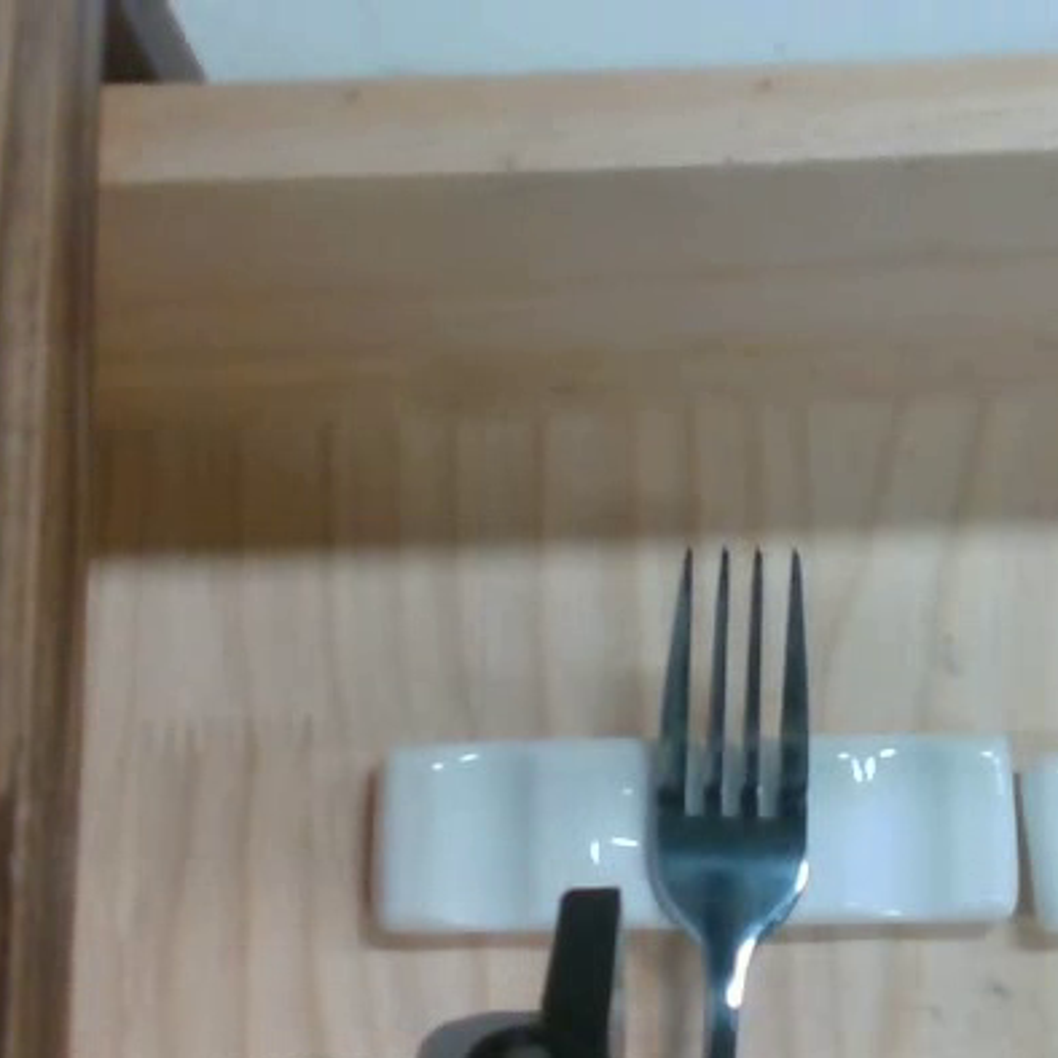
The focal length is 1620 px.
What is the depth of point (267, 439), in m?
0.318
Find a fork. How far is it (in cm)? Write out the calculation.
Position in the image: (729, 857)
Edges: (656, 824), (804, 824)
Size in pixels = 804 - 656 = 148 px
True size ~ 2.6 cm
Distance = focal length * true size / size in pixels = 1620 * 2.6 / 148 = 28.5 cm
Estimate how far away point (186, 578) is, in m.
0.311
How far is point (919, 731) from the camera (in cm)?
30.4
